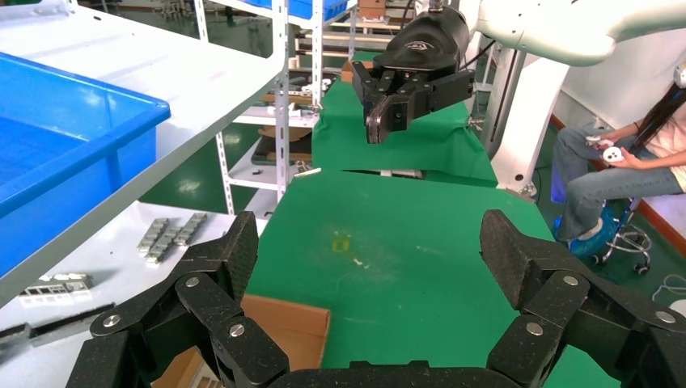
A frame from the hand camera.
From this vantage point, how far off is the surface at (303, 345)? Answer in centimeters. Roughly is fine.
Close to 51 centimeters.

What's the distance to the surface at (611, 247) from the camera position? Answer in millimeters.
I'd estimate 2109 millimeters.

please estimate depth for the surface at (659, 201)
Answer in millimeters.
Roughly 2421 millimeters from the viewpoint.

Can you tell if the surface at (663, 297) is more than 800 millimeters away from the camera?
yes

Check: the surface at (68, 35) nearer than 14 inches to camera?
no

